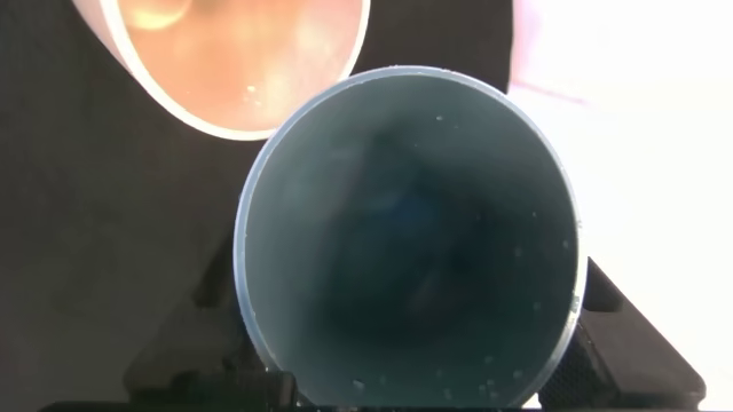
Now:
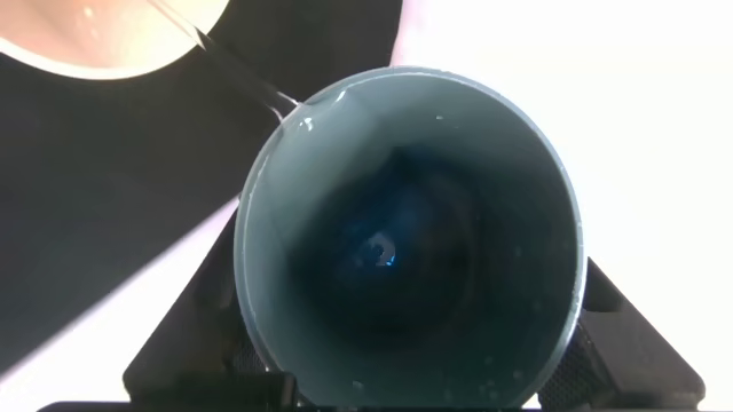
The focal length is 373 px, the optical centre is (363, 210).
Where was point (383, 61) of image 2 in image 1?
[501, 73]
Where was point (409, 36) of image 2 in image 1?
[525, 40]
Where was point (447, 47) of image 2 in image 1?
[571, 39]
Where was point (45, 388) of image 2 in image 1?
out of view
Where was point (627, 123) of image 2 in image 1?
out of view
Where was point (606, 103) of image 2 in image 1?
out of view
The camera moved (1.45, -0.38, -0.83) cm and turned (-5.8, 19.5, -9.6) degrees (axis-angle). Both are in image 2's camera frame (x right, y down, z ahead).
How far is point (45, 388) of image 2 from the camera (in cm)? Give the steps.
Same point in image 1: out of view, so can't triangulate
Estimated depth ≈ 33.6 cm
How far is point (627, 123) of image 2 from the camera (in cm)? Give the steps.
Same point in image 1: out of view, so can't triangulate
Estimated depth ≈ 48.8 cm
